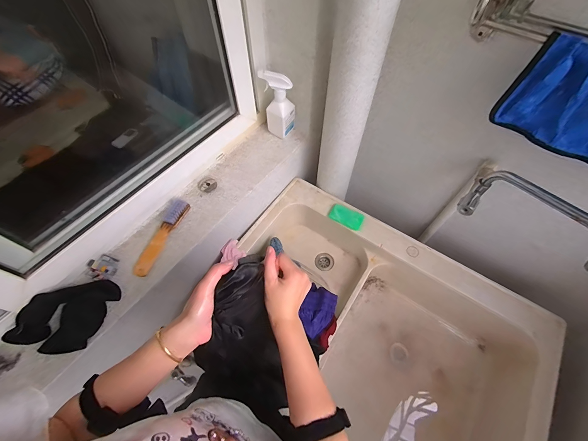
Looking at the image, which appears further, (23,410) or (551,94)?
(551,94)

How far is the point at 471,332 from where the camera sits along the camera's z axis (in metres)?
0.807

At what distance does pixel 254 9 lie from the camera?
2.046 ft

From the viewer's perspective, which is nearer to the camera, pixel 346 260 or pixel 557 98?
pixel 557 98

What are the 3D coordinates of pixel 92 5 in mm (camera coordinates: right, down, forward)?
(-886, -945, 1208)

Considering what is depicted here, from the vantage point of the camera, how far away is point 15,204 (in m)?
1.368

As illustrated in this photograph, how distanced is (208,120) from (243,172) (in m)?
0.164

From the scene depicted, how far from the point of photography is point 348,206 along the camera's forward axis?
0.883 m

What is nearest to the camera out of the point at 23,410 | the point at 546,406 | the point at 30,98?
the point at 23,410

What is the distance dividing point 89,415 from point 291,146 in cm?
72.7

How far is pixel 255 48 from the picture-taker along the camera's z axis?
2.235 ft

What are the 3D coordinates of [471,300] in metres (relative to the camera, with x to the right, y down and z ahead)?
(0.502, 0.226, 0.774)

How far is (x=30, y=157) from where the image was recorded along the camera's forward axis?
1323 mm

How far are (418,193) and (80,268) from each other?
2.972 ft

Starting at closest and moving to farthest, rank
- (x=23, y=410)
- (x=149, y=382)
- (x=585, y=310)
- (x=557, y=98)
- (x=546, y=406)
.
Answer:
(x=23, y=410) < (x=149, y=382) < (x=557, y=98) < (x=546, y=406) < (x=585, y=310)

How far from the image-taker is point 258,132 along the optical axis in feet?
2.793

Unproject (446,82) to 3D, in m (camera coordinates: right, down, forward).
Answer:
(0.323, -0.293, 0.581)

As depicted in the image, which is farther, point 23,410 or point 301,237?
point 301,237

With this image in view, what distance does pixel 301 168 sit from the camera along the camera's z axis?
0.925 m

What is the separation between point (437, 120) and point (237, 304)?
59.5cm

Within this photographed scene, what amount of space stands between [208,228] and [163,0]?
3.071ft

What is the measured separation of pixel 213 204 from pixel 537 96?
68.5cm

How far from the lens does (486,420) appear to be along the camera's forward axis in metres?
0.725
